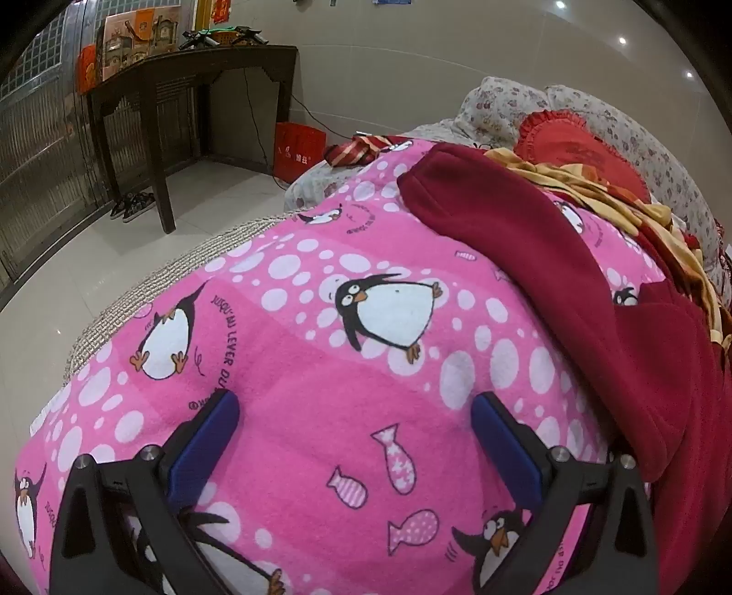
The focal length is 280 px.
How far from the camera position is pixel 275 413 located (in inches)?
3.58

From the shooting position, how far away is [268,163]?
4.831 ft

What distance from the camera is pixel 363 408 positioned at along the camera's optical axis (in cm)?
9.3

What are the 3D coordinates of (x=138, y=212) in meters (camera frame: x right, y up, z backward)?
(-1.157, 0.539, -1.103)

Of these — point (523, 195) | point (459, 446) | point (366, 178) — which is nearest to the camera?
point (459, 446)

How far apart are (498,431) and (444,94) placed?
125.9cm

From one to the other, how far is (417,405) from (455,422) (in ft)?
0.057

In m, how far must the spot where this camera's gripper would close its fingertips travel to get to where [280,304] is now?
0.052

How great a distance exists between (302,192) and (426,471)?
35.6 cm

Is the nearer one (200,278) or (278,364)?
(278,364)

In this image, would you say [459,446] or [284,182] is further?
[284,182]

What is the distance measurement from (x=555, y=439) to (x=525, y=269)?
0.095 m

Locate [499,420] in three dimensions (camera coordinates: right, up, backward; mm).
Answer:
(50, -37, -82)

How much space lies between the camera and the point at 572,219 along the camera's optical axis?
0.194m

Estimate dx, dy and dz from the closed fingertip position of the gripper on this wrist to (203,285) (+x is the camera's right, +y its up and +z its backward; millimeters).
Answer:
(-84, 50, -9)

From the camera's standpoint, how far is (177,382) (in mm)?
95

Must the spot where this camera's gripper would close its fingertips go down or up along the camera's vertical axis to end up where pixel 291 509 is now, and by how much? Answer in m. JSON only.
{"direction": "down", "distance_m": 0.024}

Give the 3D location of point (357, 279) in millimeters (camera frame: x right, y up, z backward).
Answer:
(2, 17, -145)

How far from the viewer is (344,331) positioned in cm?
11.9

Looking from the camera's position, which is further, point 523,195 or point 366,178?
point 366,178

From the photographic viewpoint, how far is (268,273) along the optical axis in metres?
0.149

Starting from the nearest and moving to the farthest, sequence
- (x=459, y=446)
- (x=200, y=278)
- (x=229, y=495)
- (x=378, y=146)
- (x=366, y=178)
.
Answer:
(x=229, y=495) → (x=459, y=446) → (x=200, y=278) → (x=366, y=178) → (x=378, y=146)

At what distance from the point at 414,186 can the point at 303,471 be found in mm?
222

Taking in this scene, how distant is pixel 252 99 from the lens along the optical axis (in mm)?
1219

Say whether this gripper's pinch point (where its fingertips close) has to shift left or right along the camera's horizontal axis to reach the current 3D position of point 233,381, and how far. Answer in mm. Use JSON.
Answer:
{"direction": "left", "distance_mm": 46}

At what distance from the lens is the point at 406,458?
84 mm
